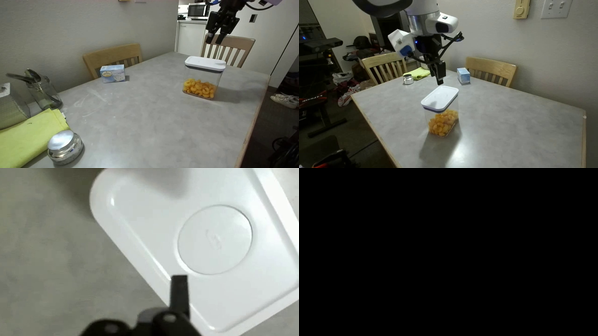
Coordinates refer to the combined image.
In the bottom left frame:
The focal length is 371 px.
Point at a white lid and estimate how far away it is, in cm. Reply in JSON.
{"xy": [216, 239], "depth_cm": 24.6}
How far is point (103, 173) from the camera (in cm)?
21.3
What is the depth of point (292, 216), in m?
0.25
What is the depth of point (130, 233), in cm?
23.2
